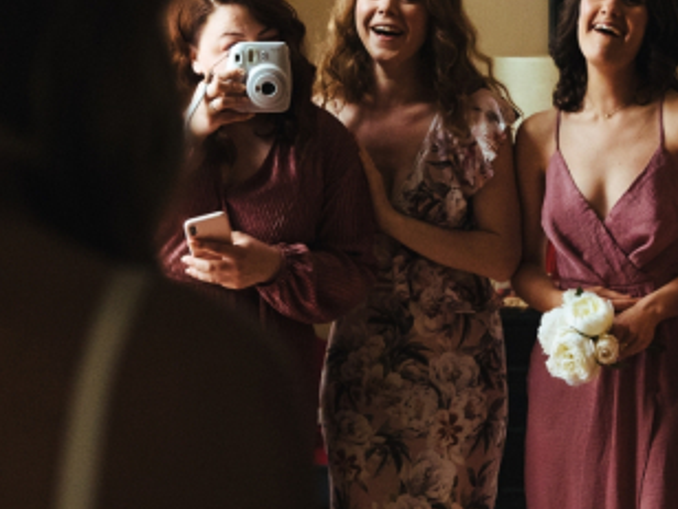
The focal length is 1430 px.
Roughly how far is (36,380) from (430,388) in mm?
1736

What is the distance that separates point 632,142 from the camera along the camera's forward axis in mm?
2353

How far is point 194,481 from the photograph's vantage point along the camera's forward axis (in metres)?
0.55

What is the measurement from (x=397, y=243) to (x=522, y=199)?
0.28m

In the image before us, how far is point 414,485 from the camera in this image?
225cm

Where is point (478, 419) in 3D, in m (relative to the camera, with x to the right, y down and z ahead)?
(0.22, 0.26, 2.28)

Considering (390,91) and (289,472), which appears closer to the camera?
(289,472)

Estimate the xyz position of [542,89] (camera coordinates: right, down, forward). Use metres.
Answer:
(0.69, -0.56, 5.00)

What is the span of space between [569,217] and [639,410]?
331mm

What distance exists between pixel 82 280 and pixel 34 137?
2.7 inches

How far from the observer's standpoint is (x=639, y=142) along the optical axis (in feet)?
7.70

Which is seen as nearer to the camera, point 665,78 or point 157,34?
point 157,34

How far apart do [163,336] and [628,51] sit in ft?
6.38

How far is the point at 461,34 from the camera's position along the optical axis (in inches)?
92.5

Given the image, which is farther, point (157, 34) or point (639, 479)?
point (639, 479)

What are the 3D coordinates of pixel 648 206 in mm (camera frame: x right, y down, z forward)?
(484, -74, 2291)

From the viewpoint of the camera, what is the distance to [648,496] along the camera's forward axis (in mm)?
2241

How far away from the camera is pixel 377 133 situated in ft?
7.78

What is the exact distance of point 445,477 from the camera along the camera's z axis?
2257mm

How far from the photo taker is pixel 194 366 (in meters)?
0.55

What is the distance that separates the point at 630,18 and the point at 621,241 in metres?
0.36
